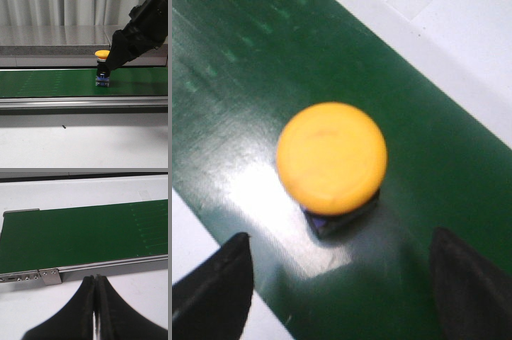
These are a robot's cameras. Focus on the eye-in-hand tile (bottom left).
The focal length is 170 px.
The spot at [143, 310] — depth? In mm, please. 346 mm
Need to know if the spot at [163, 284] is further from the camera than the spot at [5, 269]. yes
what depth is the spot at [13, 317] at
In mm, please. 346 mm
depth from camera for the spot at [59, 262]
In mm, please. 325 mm
